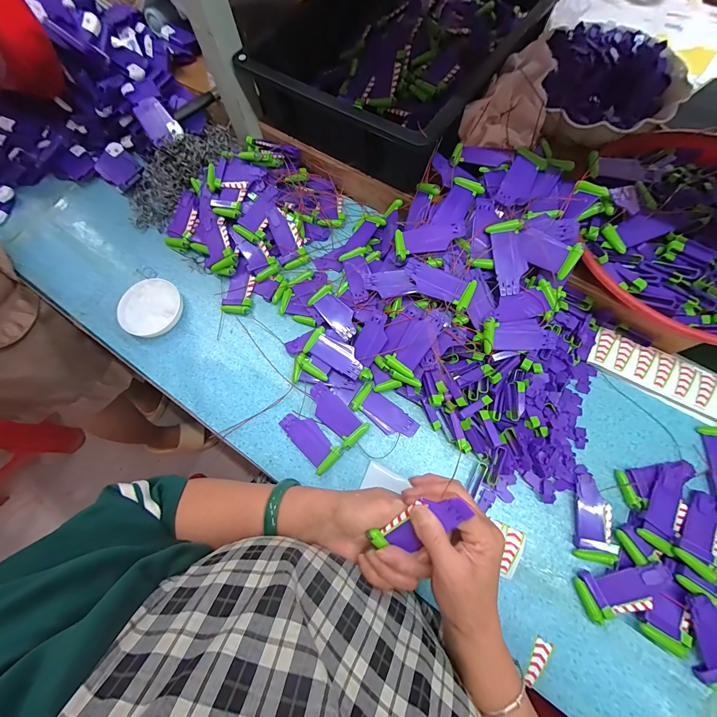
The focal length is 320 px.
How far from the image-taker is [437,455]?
16.05 inches

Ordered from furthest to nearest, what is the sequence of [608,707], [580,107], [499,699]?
[580,107] > [608,707] > [499,699]

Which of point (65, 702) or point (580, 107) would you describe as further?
point (580, 107)

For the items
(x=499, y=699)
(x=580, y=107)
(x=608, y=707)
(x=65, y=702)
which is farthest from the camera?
(x=580, y=107)

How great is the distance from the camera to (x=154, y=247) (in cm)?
52.8

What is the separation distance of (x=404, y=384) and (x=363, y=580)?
0.218 metres

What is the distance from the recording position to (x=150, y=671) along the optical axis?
0.569 feet

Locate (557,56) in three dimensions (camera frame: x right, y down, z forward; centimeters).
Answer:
(26.6, -40.4, 42.6)

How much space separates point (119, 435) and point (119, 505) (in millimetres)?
817

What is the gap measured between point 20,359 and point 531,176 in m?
0.849

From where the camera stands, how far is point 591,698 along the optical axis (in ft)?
1.061

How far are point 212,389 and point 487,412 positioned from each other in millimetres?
367

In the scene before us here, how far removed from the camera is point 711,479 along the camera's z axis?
0.375 metres

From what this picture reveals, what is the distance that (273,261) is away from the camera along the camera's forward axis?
488mm

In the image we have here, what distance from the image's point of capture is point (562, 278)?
37.9 centimetres

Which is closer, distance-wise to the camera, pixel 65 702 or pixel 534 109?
pixel 65 702

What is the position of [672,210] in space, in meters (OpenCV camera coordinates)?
(0.380, -0.179, 0.386)

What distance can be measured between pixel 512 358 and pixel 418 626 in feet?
0.968

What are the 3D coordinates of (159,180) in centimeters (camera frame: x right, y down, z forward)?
(-32.0, -28.6, 51.2)

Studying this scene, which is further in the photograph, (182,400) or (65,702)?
(182,400)

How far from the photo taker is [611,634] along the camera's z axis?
1.112 feet

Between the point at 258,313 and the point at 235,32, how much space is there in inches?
14.48

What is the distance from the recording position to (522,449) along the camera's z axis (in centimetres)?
38.3
